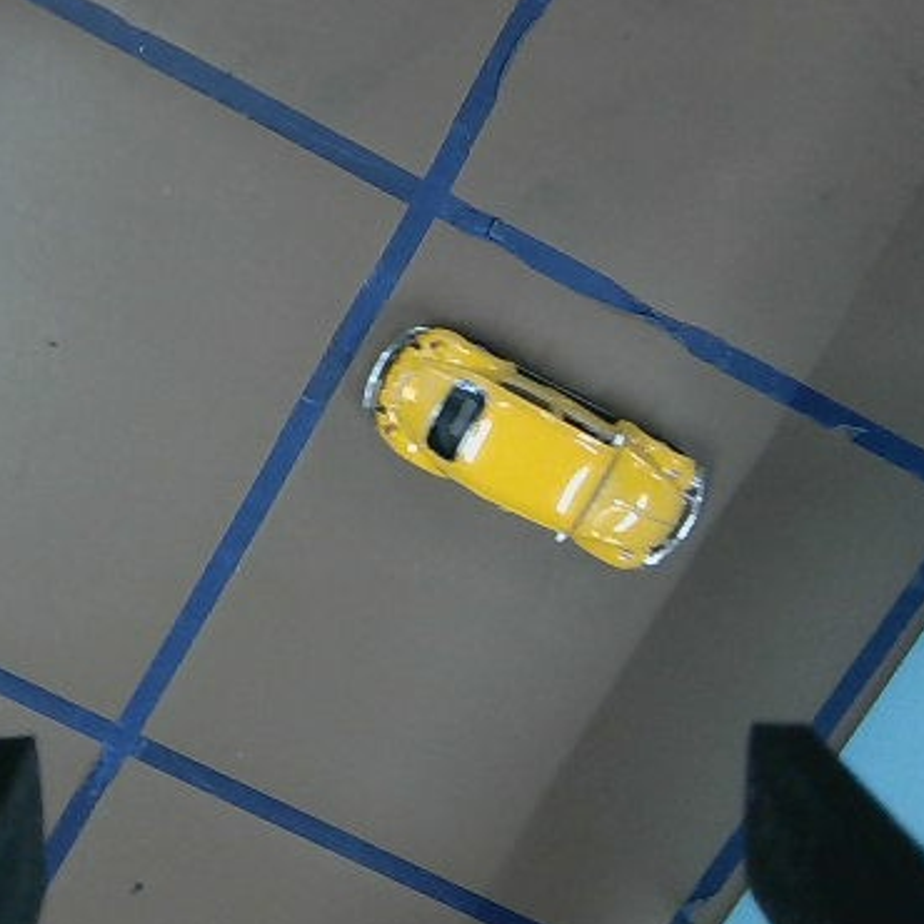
Looking down the gripper's axis, the fingertips are behind the yellow beetle car by 25 cm.
To line the gripper up with the yellow beetle car, it should move 5 cm to the right and 0 cm up.
